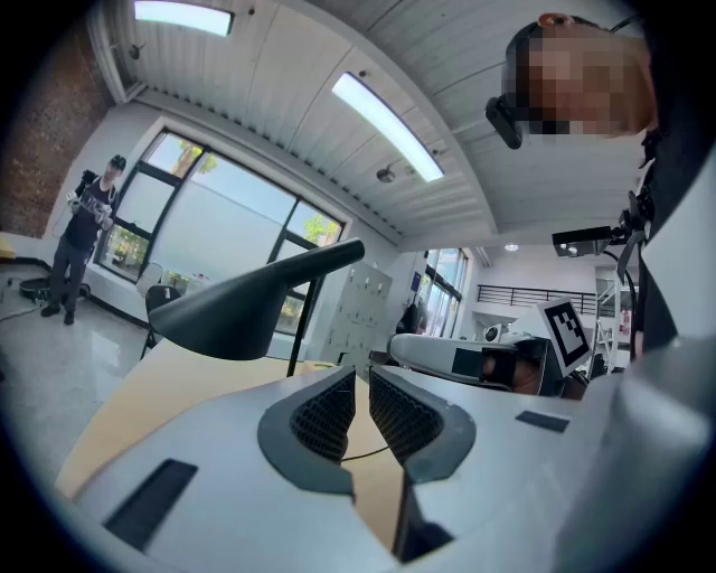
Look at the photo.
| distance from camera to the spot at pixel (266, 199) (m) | 2.2 |
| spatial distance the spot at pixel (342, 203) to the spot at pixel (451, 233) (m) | 1.9 |
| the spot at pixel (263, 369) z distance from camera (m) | 0.6 |
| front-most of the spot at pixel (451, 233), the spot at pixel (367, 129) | spot at pixel (367, 129) |
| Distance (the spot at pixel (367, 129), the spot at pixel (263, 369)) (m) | 2.2 |
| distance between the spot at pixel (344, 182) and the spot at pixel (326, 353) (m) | 2.5 |
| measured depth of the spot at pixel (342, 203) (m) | 2.6 |
